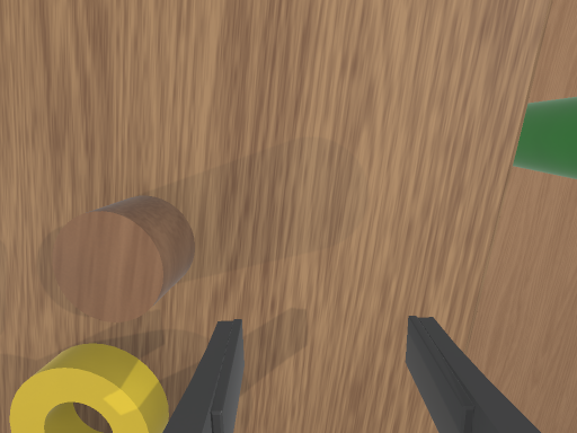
Operator: Okay, the cylinder located at (123,257) versus the point at (397,272): which one's closer to the camera?
Robot: cylinder located at (123,257)
Operator: Along the viewing direction, how far away is the point at (465,16) in cm? Digits only.
Robot: 13.4
Operator: Depth of the point at (113,64) from the viewer in cm? Digits only.
Robot: 15.2
